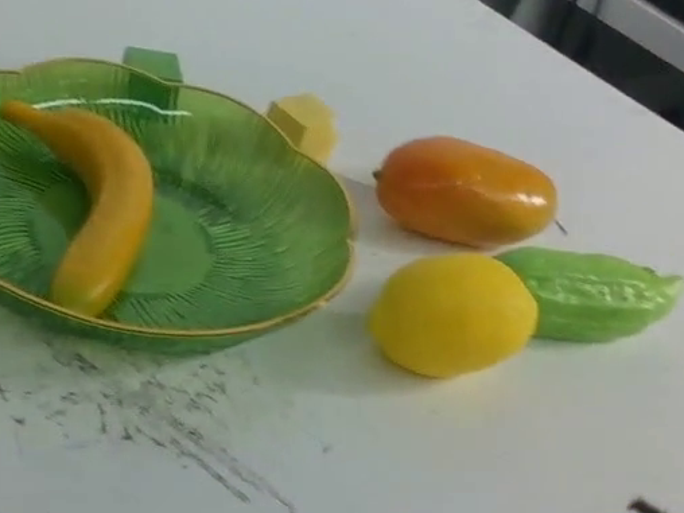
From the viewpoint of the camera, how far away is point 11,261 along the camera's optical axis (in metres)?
0.62

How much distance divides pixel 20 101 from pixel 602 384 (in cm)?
38.0

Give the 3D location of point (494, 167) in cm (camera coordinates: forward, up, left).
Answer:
(75.7, 5.4, -9.2)

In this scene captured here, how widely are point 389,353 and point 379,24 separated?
511 millimetres

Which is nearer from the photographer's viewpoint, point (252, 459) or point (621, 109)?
point (252, 459)

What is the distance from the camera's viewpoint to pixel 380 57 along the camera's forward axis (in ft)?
3.38

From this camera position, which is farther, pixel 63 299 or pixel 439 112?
pixel 439 112

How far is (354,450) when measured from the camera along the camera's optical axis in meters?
0.61

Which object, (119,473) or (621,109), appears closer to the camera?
(119,473)

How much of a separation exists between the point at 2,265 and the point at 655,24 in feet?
3.06

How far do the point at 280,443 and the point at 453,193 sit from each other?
21.9 cm

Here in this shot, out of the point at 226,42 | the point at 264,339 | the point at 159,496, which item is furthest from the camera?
the point at 226,42

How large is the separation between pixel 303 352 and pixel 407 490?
0.338 ft

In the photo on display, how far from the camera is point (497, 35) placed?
1168 mm

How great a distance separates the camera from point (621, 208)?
3.113ft

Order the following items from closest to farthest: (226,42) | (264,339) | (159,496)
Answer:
1. (159,496)
2. (264,339)
3. (226,42)

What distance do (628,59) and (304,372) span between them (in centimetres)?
88.7

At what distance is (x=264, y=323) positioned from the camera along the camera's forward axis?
0.59 meters

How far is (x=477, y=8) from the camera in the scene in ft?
3.97

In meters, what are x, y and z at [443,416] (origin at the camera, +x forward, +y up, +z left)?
(0.665, -0.087, -0.055)

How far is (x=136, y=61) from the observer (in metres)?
0.76

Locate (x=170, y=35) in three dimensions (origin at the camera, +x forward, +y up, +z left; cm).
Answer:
(92.9, 16.9, 13.1)

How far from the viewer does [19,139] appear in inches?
27.04
